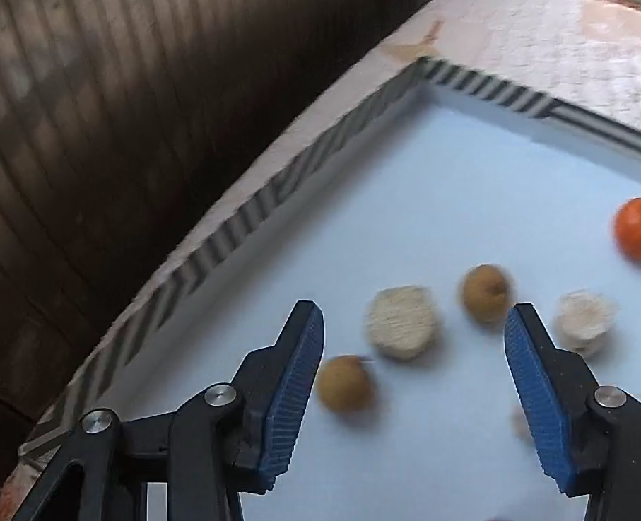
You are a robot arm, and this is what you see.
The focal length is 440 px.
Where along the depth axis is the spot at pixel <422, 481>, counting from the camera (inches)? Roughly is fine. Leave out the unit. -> 6
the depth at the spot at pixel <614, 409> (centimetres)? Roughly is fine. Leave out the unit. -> 6
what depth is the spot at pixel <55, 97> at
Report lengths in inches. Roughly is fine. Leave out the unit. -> 9
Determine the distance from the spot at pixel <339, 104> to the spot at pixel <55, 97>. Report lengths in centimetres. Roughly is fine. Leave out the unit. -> 21
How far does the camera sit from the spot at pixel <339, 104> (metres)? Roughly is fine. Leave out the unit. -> 0.31
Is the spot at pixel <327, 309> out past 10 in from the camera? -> No.
